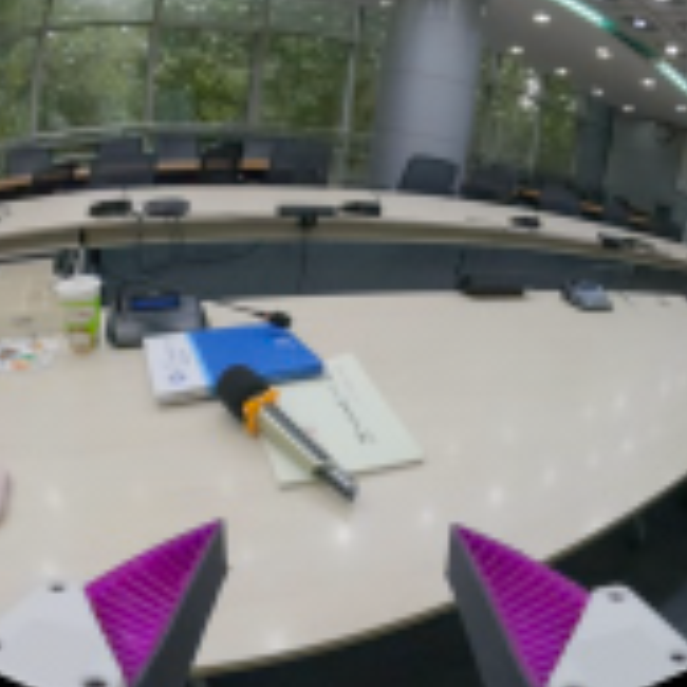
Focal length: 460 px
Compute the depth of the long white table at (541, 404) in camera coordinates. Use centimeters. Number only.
82.7
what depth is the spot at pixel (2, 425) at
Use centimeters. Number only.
56.2
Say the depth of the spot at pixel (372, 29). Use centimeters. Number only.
513.7
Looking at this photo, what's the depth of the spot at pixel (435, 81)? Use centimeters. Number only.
374.8
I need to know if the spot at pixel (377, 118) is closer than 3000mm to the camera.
No.
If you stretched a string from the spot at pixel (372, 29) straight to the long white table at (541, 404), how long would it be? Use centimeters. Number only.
611.2
